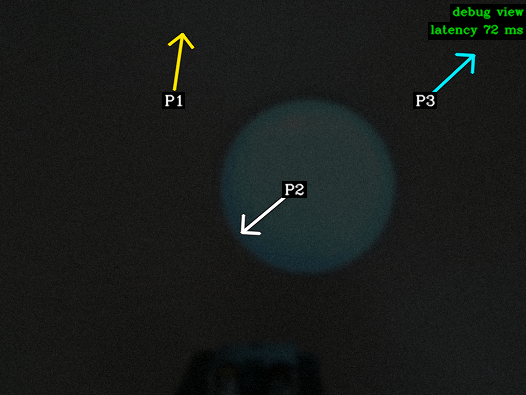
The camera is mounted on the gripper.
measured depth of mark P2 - 487 millimetres
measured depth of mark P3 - 471 millimetres
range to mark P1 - 478 millimetres
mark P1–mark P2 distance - 219 millimetres
